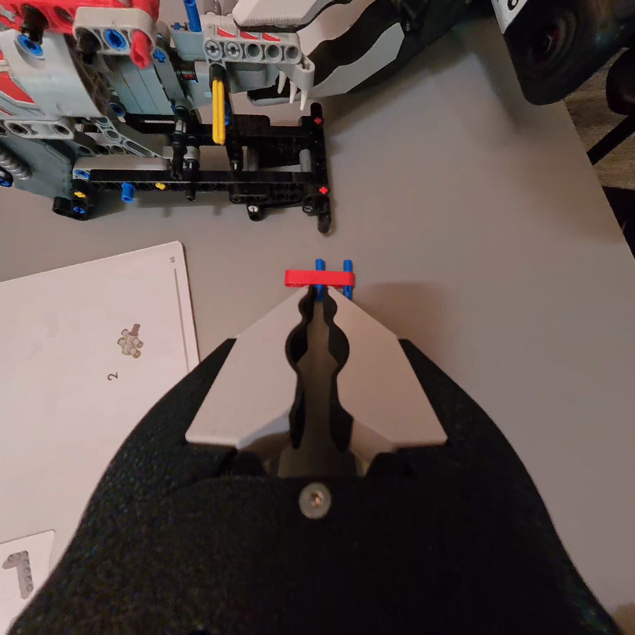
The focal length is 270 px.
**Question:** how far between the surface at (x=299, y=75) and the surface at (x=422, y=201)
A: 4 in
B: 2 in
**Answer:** A

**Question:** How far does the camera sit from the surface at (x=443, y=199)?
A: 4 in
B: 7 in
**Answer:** B

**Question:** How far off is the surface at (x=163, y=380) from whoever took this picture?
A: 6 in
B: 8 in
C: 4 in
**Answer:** A

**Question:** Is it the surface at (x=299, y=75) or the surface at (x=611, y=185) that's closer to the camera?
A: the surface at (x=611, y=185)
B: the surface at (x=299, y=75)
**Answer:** B

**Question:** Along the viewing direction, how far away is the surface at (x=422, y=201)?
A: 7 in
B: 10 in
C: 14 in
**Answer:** A

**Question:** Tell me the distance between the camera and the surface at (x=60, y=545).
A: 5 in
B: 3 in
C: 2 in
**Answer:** A

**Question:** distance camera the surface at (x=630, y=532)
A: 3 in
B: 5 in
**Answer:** B

